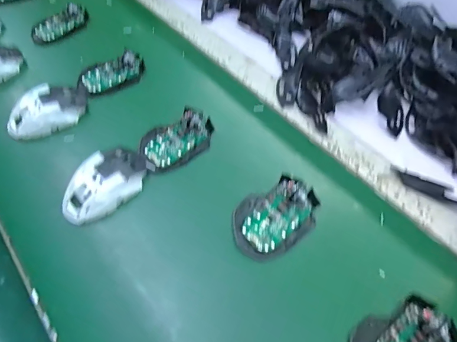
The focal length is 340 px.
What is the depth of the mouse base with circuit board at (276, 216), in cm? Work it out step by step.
Endpoints: (235, 244), (314, 193)
True span ≈ 11.6 cm
Apparent span = √((314 − 235)² + (244 − 193)²) = 94 px
Distance from the camera = focal length × true span ÷ apparent span = 340 × 11.6 ÷ 94 = 42.0 cm
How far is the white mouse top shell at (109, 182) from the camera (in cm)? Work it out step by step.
Endpoints: (63, 215), (143, 157)
True span ≈ 12.6 cm
Apparent span = √((143 − 63)² + (215 − 157)²) = 99 px
Distance from the camera = focal length × true span ÷ apparent span = 340 × 12.6 ÷ 99 = 43.3 cm
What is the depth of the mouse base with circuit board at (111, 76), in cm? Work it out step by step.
Endpoints: (80, 87), (143, 58)
True span ≈ 11.6 cm
Apparent span = √((143 − 80)² + (87 − 58)²) = 69 px
Distance from the camera = focal length × true span ÷ apparent span = 340 × 11.6 ÷ 69 = 57.2 cm
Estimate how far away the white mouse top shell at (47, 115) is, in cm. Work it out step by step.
Endpoints: (6, 125), (85, 94)
True span ≈ 12.8 cm
Apparent span = √((85 − 6)² + (125 − 94)²) = 85 px
Distance from the camera = focal length × true span ÷ apparent span = 340 × 12.8 ÷ 85 = 51.2 cm
